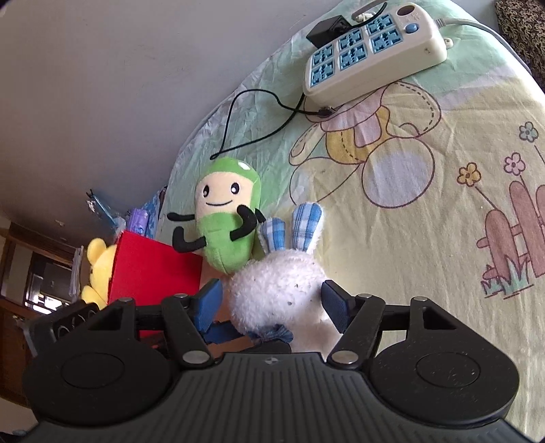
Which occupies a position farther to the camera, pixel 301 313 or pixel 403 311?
pixel 301 313

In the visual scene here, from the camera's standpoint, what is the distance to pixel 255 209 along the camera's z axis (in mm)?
284

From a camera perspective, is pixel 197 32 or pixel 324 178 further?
pixel 197 32

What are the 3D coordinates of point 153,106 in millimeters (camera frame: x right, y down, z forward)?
(-318, -307, 576)

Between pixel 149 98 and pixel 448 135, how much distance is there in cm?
65.9

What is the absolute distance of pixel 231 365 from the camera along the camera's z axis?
53 mm

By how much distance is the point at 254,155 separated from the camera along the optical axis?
0.357 meters

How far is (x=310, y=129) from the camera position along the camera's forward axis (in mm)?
280

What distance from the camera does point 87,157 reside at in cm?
77.0

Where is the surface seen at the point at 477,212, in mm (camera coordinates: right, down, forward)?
(128, -5, 121)

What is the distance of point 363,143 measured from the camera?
0.213 meters

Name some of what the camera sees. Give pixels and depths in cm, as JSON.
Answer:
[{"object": "yellow plush", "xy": [99, 269], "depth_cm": 26.8}, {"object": "white plush rabbit", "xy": [276, 290], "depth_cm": 15.4}, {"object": "green plush", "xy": [228, 222], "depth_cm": 25.8}, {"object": "cream power strip", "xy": [374, 51], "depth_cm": 18.8}, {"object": "red container", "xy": [153, 269], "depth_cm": 31.3}, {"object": "cartoon-print bedsheet", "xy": [425, 190], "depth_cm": 15.5}]

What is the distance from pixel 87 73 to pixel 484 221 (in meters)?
0.792

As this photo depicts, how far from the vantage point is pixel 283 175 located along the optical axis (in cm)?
28.8

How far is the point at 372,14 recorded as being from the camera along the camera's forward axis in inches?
8.07

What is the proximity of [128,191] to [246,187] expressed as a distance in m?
0.942

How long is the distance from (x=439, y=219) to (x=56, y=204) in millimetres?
1801
